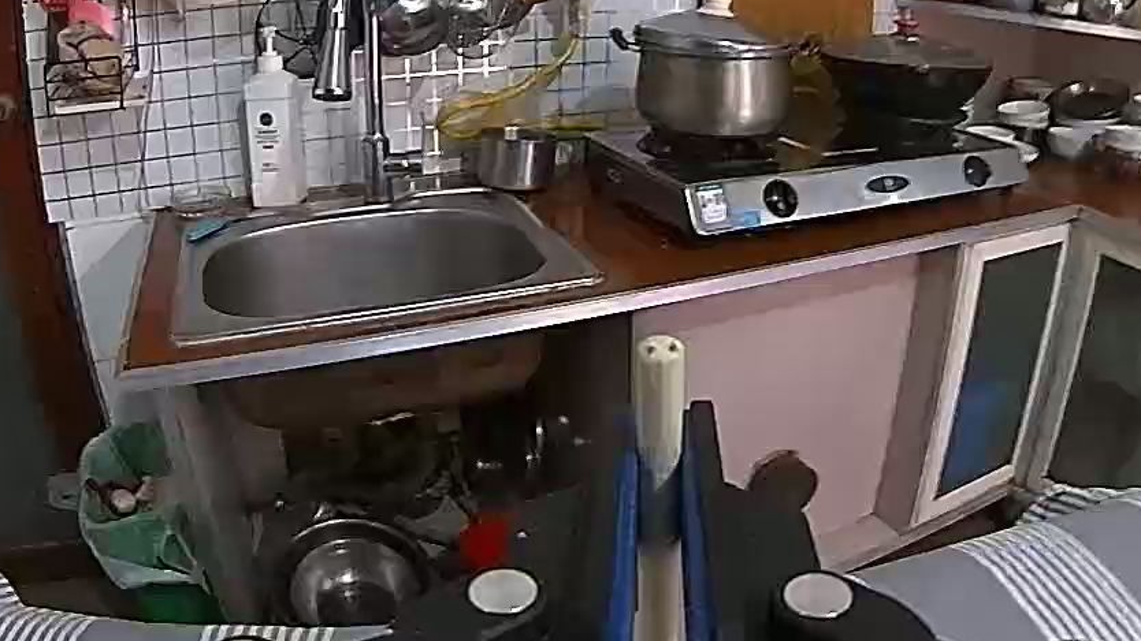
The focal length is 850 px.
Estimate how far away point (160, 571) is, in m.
0.950
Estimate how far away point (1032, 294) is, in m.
1.436
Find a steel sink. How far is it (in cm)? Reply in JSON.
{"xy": [371, 264], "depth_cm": 111.1}
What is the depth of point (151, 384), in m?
0.756
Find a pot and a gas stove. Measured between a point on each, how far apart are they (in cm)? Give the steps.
Pot: pixel (713, 73), depth ≈ 120.5 cm
Gas stove: pixel (809, 175), depth ≈ 120.5 cm
Offset in the image plane ≈ 20.2 cm
Depth offset = 120.5 - 120.5 = 0.0 cm
Straight-line distance = √(offset in the image plane² + depth offset²) = √(20.2² + 0.0²) = 20.2 cm
